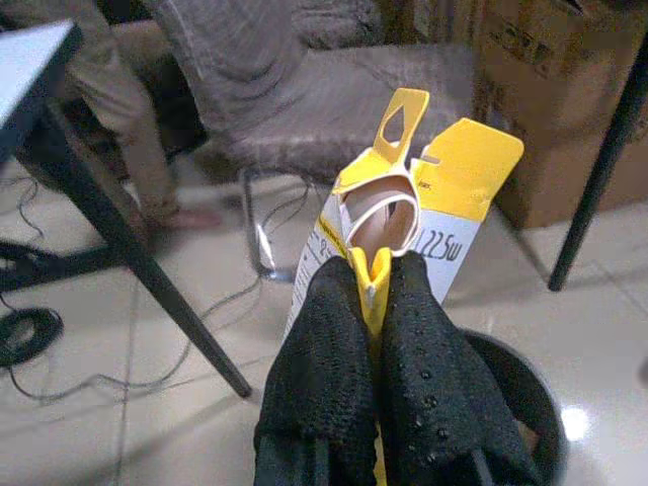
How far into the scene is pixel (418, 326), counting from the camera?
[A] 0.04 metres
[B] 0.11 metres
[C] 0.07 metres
C
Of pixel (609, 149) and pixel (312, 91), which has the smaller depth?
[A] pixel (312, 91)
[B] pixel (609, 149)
B
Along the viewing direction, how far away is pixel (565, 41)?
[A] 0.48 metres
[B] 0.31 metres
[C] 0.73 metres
C
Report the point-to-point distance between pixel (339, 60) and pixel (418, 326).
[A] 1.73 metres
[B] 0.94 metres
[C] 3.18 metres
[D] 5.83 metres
B
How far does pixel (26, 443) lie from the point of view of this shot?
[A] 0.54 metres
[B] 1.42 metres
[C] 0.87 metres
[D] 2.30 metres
C
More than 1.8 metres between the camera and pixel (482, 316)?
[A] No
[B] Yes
A
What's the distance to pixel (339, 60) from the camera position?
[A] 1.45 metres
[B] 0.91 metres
B
